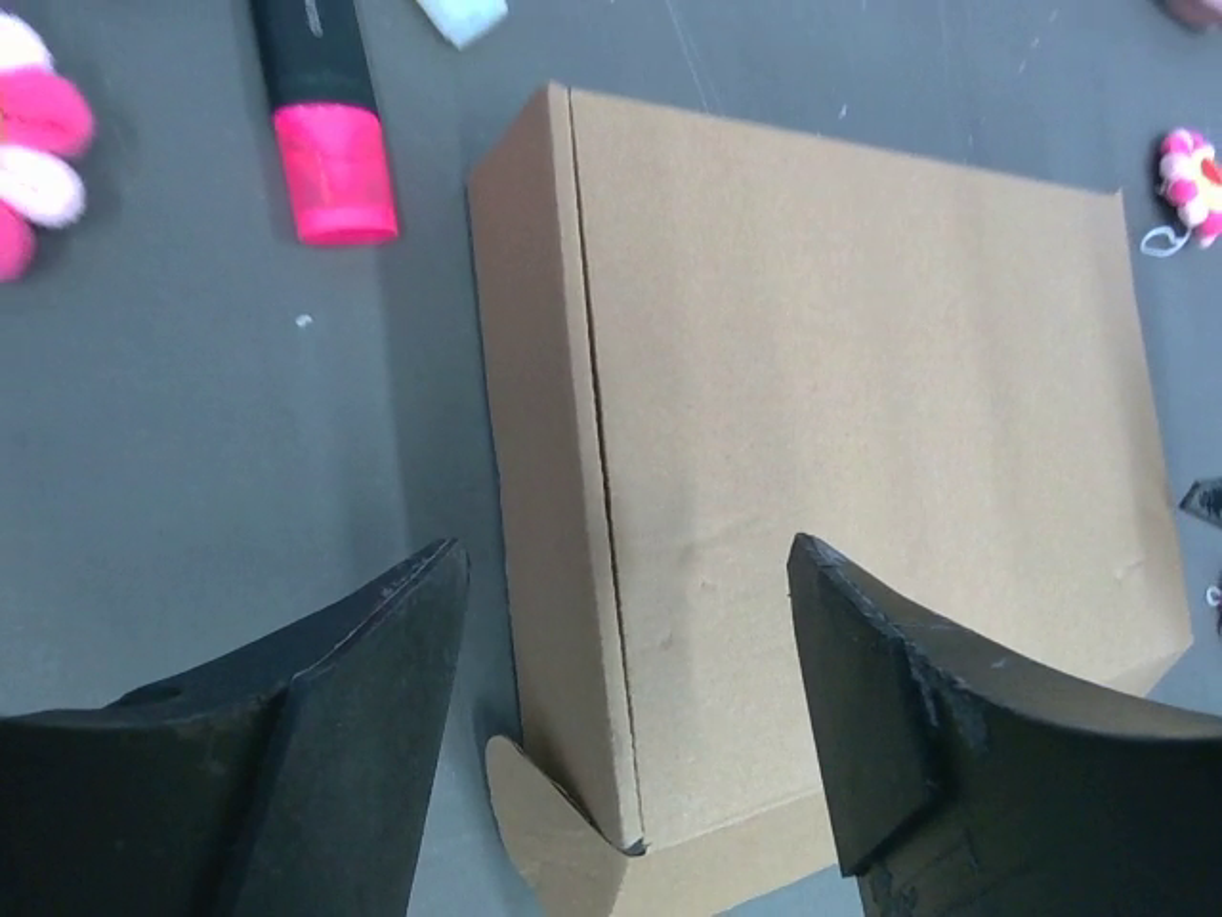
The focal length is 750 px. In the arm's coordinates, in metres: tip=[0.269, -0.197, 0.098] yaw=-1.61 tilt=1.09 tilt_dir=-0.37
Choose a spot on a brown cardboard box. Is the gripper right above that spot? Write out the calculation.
Brown cardboard box: pixel (757, 333)
Going straight down, the gripper lands at: (563, 555)
Gap right in the picture ≈ 0.051 m
Gap up in the picture ≈ 0.058 m
Picture right, in the arm's axes = (cos(yaw), sin(yaw)) = (cos(-1.61), sin(-1.61)) = (-0.039, -0.999)
Picture up, in the arm's axes = (-sin(yaw), cos(yaw)) = (0.999, -0.039)
Move = gap right × picture right + gap up × picture up = 0.051 × (-0.039, -0.999) + 0.058 × (0.999, -0.039) = (0.056, -0.053) m
New position = tip + move = (0.269, -0.197) + (0.056, -0.053) = (0.325, -0.250) m
Length of the move = √(0.056² + (-0.053)²) = 0.077 m
Lined up (within 0.02 m)? 0.077 ≥ 0.02, so no
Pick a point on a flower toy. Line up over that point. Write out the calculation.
Flower toy: pixel (44, 109)
Going straight down, the gripper lands at: (563, 555)
Gap right in the picture ≈ -0.109 m
Gap up in the picture ≈ 0.094 m
Picture right, in the arm's axes = (cos(yaw), sin(yaw)) = (cos(-1.61), sin(-1.61)) = (-0.039, -0.999)
Picture up, in the arm's axes = (-sin(yaw), cos(yaw)) = (0.999, -0.039)
Move = gap right × picture right + gap up × picture up = -0.109 × (-0.039, -0.999) + 0.094 × (0.999, -0.039) = (0.098, 0.105) m
New position = tip + move = (0.269, -0.197) + (0.098, 0.105) = (0.367, -0.092) m
Length of the move = √(0.098² + 0.105²) = 0.144 m
Lined up before moving (within 0.02 m)? 0.144 ≥ 0.02, so no
